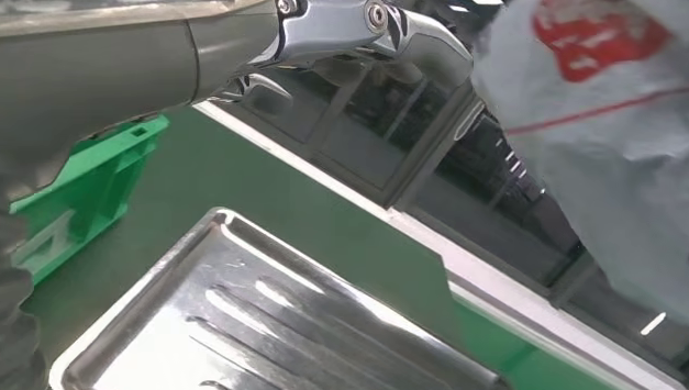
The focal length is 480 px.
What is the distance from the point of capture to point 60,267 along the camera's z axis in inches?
15.55

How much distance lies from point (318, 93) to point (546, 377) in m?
1.860

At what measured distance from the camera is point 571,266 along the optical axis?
2.814 m

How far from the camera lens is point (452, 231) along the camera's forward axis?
9.349ft

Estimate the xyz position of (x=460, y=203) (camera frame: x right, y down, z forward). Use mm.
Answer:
(684, 51, 2807)

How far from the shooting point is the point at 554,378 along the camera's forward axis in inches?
40.03

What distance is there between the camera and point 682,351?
2.848 meters

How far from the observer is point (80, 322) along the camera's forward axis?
0.361m

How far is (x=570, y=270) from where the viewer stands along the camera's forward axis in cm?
281.0

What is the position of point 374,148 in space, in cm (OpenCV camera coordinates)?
(16.4, -25.7, 265.9)

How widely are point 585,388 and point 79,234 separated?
1.038 meters

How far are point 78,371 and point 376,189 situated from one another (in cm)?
251.1

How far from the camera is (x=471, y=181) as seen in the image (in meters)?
2.764

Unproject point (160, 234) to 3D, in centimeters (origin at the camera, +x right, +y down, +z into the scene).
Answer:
(-19.0, 4.1, 49.2)

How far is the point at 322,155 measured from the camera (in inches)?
102.88
